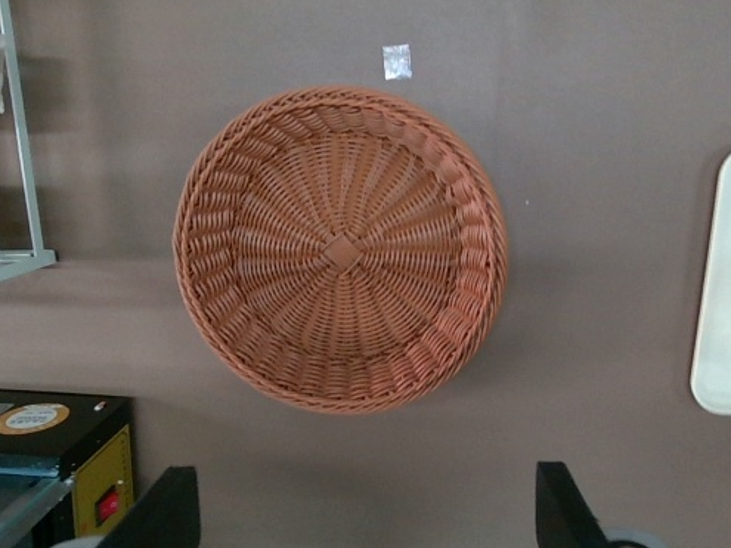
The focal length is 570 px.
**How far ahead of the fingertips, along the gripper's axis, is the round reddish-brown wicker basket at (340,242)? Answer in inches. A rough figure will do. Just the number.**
15

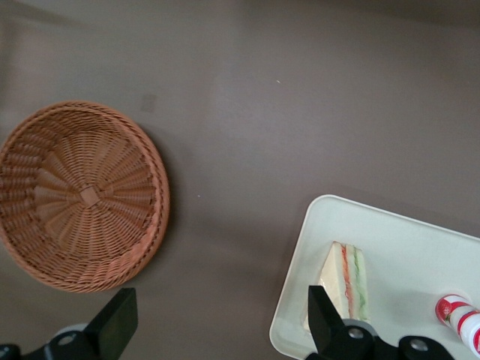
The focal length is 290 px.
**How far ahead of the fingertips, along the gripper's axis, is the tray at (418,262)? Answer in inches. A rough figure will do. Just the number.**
10

